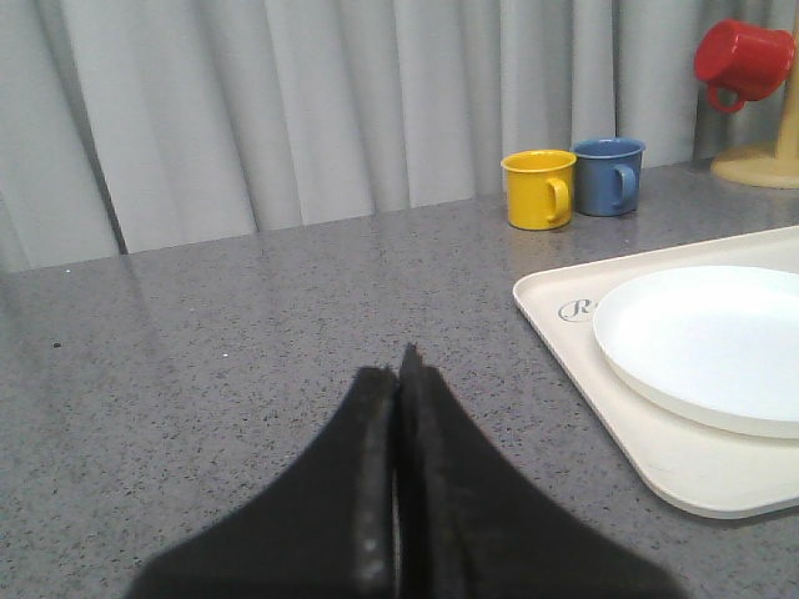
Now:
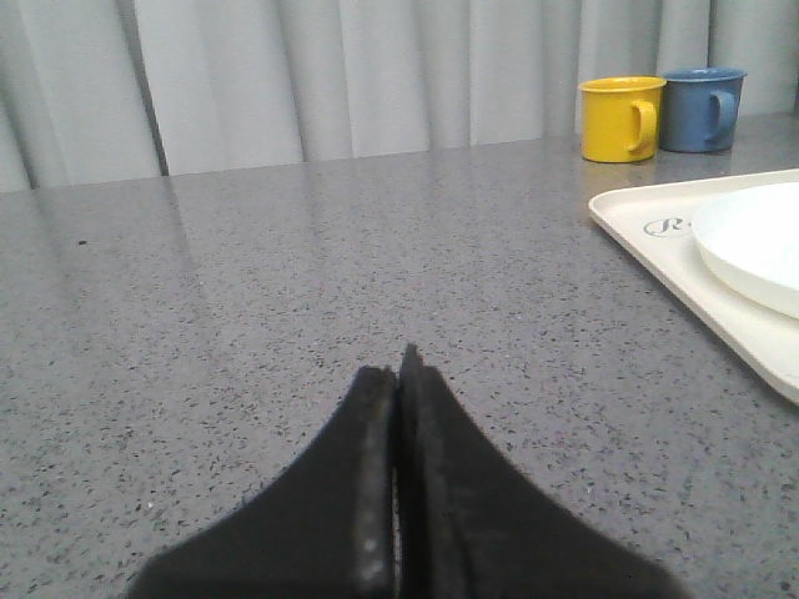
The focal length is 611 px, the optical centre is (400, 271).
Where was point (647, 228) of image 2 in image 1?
[561, 312]
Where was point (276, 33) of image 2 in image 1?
[223, 116]
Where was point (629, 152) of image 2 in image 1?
[549, 222]
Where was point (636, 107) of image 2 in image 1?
[551, 185]
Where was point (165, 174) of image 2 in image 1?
[124, 252]
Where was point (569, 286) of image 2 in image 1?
[497, 380]
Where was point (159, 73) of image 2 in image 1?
[112, 159]
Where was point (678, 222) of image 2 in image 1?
[587, 304]
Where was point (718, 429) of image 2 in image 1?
[607, 526]
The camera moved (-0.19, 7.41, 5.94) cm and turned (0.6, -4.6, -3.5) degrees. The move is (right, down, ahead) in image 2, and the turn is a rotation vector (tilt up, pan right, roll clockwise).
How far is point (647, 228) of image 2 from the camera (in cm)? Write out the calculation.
Same point in image 1: (561, 312)
Lens distortion: small
With the camera's turn undone = (561, 312) rotated by (-0.6, 4.6, 3.5) degrees = (612, 331)
Disparity in y = 331 − 228 = 103 px
Pixels from centre = 331 − 271 = 60 px
Depth = (focal length × move down − pixels from centre × move ahead) / disparity = (611 × 7.41 − 60 × 5.94) / 103 = (4527.51 − 356.4) / 103 = 4171.11 / 103 = 40.5 cm
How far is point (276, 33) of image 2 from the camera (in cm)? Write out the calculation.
Same point in image 1: (223, 116)
Lens distortion: small
With the camera's turn undone = (223, 116) rotated by (-0.6, 4.6, 3.5) degrees = (285, 117)
Disparity in y = 117 − 33 = 84 px
Pixels from centre = 117 − 271 = -154 px
Depth = (focal length × move down − pixels from centre × move ahead) / disparity = (611 × 7.41 − (-154) × 5.94) / 84 = (4527.51 − (-914.76)) / 84 = 5442.27 / 84 = 64.8 cm
